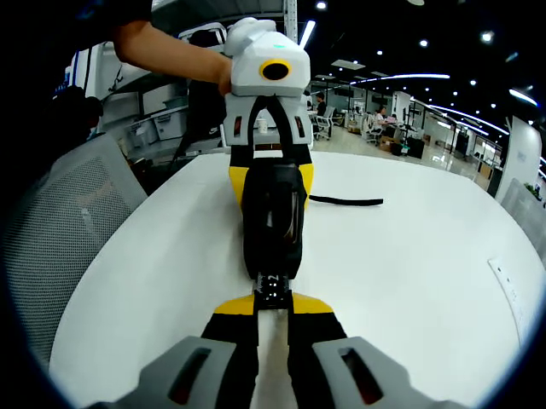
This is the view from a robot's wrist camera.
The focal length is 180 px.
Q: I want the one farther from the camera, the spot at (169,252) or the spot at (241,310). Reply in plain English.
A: Measured from the camera, the farther of the spot at (169,252) and the spot at (241,310) is the spot at (169,252).
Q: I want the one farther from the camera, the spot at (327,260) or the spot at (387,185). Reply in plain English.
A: Measured from the camera, the farther of the spot at (327,260) and the spot at (387,185) is the spot at (387,185).
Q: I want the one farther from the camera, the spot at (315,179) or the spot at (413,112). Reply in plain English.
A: Measured from the camera, the farther of the spot at (315,179) and the spot at (413,112) is the spot at (413,112).
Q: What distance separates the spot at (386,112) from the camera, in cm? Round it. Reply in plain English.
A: In camera coordinates, the spot at (386,112) has a depth of 450 cm.
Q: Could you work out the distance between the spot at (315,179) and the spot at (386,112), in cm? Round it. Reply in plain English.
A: The 3D distance between the spot at (315,179) and the spot at (386,112) comes to 639 cm.
